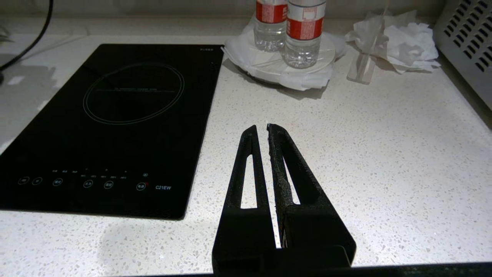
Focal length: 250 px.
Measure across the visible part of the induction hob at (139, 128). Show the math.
Real span ≈ 30.7 cm
Edge pixels: (30, 122), (204, 132)
Apparent span = √((204 - 30)² + (132 - 122)²) = 174 px
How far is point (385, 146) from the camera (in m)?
0.386
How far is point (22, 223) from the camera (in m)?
0.316
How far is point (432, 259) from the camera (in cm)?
27.8
